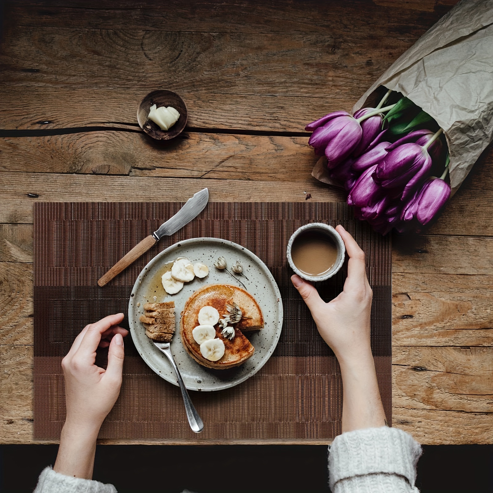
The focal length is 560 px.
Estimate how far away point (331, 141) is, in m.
0.671
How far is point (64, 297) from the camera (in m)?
0.706
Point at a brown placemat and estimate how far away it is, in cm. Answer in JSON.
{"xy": [160, 401], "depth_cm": 70.3}
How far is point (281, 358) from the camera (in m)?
0.710
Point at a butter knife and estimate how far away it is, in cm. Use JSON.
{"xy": [161, 231], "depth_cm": 70.2}
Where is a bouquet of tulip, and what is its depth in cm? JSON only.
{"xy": [386, 162], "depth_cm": 65.1}
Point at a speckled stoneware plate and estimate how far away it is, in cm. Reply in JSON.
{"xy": [215, 276], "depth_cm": 70.4}
